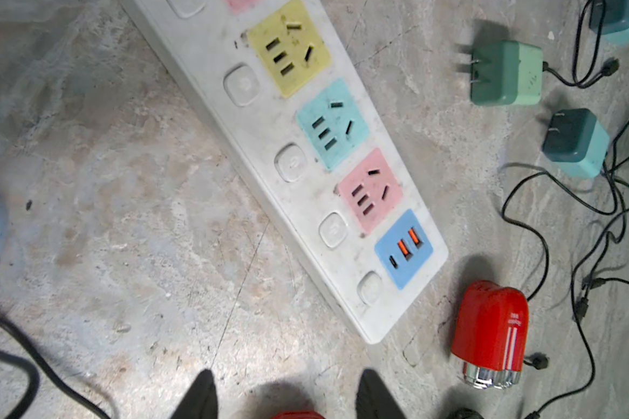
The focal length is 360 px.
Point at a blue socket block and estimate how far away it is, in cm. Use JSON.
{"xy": [575, 144], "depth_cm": 29.4}
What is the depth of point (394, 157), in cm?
20.9
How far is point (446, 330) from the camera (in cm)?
27.9
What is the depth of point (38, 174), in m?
0.162
